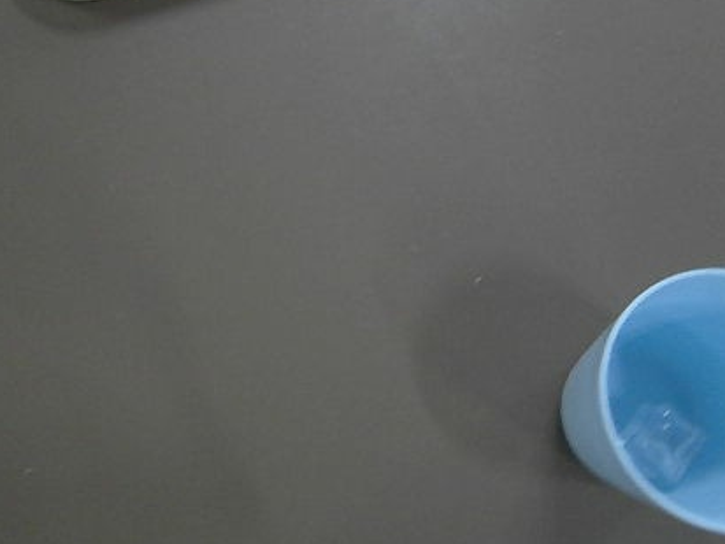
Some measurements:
Could you check if pixel (x=557, y=74) is closer to the camera than 0.7 metres?
Yes.
Check: pixel (x=576, y=320) nearer than 0.67 metres to camera?
Yes.
what depth is pixel (x=215, y=434) at
(Unit: m) A rough figure will do.
The camera is 0.31 metres from pixel (x=215, y=434).
Check: pixel (x=153, y=406) nearer than 0.1 metres to camera?
No.
Which is closer to where the photo was taken from, pixel (x=720, y=32) or pixel (x=155, y=495)?
Pixel (x=155, y=495) is closest.
distance from camera to pixel (x=429, y=107)? (Unit: m) A rough figure will do.
It's roughly 0.34 metres from the lens.
